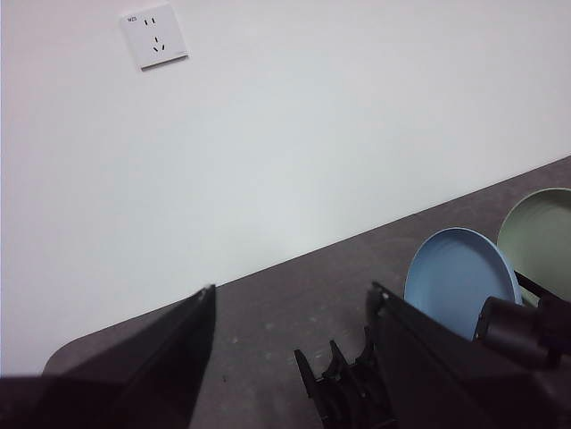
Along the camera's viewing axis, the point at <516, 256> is 0.619 metres out.
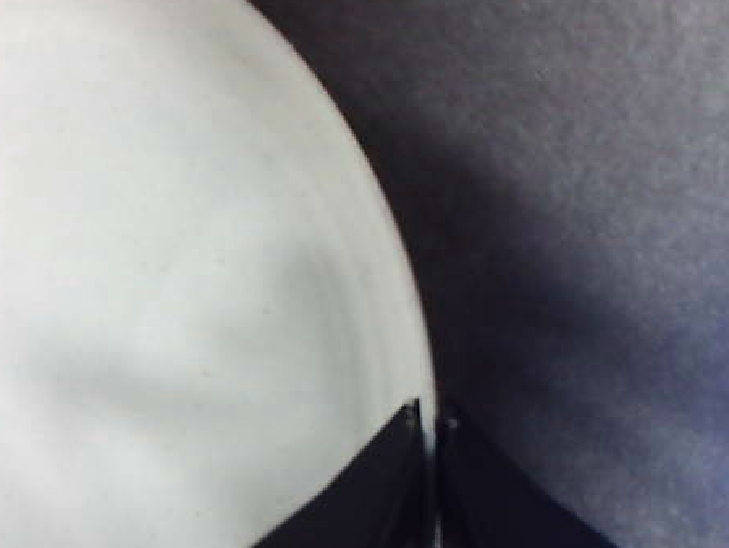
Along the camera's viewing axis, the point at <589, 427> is 0.150 metres out.
